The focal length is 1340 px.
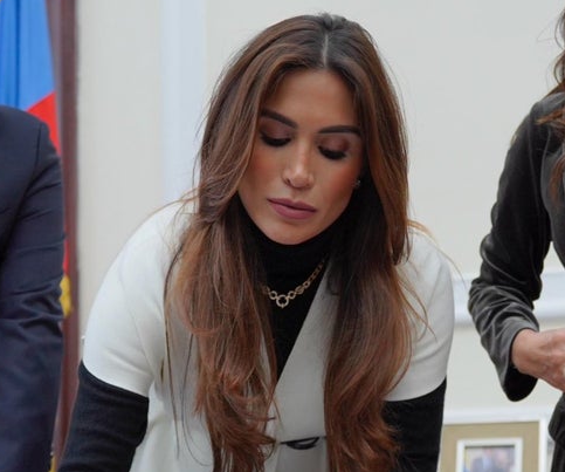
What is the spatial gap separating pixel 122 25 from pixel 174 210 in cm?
241

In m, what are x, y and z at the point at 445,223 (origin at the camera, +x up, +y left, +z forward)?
(0.03, -0.44, 3.68)

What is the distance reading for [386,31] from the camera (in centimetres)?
382

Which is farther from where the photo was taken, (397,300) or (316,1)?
(316,1)

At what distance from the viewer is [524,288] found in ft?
6.51

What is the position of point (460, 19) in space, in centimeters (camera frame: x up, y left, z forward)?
(60, -49, 373)

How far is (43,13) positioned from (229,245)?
8.30 feet

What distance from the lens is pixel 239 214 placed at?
176 centimetres

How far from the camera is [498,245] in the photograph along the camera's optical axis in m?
1.97

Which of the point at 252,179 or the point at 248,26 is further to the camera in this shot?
the point at 248,26

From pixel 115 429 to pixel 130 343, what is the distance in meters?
0.11

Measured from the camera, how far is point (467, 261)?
3632 millimetres

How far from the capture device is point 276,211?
5.62ft

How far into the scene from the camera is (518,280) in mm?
1980

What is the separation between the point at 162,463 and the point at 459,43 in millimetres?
2195

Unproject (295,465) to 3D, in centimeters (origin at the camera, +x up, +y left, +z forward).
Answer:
(-31, -2, 180)

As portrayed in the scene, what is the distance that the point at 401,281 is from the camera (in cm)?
182

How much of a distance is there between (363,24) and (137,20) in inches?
29.6

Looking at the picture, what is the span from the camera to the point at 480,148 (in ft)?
12.0

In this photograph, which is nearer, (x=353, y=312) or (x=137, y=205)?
(x=353, y=312)

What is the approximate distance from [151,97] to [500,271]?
230 centimetres
